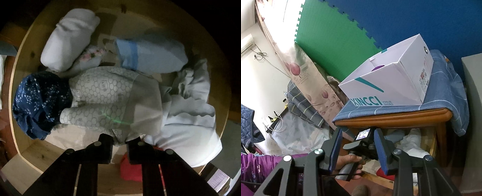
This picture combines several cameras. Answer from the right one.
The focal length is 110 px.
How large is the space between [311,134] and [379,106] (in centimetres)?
116.9

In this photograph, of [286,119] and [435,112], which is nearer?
[435,112]

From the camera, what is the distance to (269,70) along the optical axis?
50.10 inches

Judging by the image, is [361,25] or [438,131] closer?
[438,131]

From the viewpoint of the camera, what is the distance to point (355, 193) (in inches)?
19.40

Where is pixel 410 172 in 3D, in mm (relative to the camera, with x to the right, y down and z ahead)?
(34, 51, 55)

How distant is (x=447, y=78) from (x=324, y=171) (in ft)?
1.10

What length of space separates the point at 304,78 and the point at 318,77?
124 mm

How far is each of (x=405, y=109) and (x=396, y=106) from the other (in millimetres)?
34

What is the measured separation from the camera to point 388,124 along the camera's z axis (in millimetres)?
275

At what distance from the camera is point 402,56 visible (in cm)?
18.6

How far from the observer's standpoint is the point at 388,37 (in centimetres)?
50.1

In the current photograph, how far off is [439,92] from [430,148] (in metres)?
0.23

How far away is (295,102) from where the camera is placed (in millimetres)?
1083

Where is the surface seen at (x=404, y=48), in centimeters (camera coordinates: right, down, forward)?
(16.2, -18.7, 35.1)

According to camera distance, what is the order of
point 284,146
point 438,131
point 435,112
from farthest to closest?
point 284,146 > point 438,131 > point 435,112

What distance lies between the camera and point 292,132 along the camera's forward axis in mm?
1081

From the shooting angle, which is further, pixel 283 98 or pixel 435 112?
pixel 283 98

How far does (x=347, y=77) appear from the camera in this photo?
44.4 centimetres

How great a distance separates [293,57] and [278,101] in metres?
0.94

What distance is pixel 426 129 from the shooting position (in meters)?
0.37

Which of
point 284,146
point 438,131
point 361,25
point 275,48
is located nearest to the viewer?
point 438,131

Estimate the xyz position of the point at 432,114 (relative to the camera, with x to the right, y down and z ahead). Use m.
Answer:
(0.146, 0.031, 0.184)
